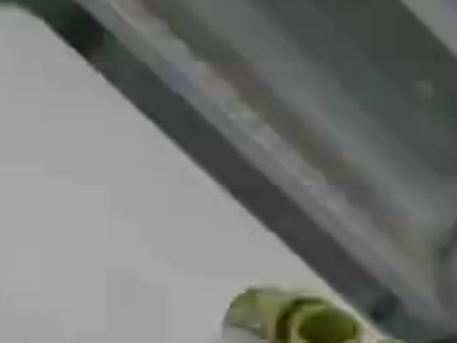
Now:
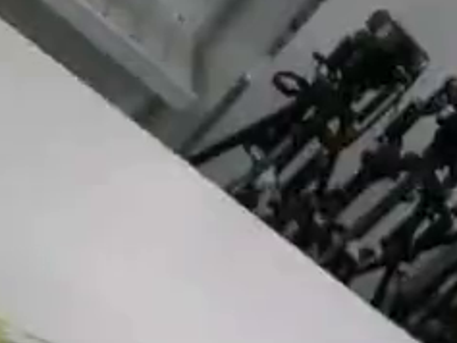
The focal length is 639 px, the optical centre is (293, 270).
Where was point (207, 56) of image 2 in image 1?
[450, 269]
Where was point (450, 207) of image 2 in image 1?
out of view
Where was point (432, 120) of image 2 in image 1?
out of view
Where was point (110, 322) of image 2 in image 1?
out of view
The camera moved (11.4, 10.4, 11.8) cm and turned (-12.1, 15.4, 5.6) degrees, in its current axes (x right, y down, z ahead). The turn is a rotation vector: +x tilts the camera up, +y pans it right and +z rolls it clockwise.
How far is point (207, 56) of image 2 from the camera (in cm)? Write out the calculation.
In image 1: (450, 269)
Lens distortion: small
Without the rotation = (450, 269) rotated by (12.1, -15.4, -5.6) degrees = (269, 126)
Parallax in y = 126 - 56 = 70 px
Pixels from centre = 126 - 270 = -144 px
Depth = (focal length * move down - pixels from centre * move ahead) / parallax = (639 * 10.4 - (-144) * 11.8) / 70 = (6645.6 - (-1699.2)) / 70 = 8344.8 / 70 = 119.2 cm
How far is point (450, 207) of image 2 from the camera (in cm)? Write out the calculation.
In image 1: out of view, so can't triangulate
Depth by eye ~ 165.8 cm
